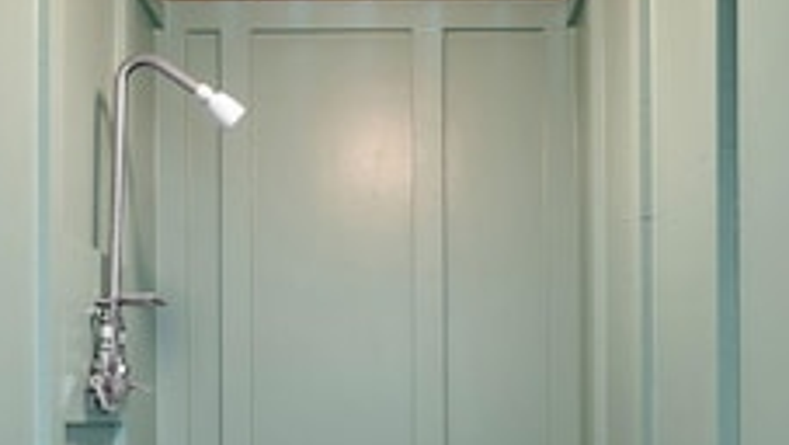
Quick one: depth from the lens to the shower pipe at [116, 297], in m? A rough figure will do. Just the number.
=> 3.0
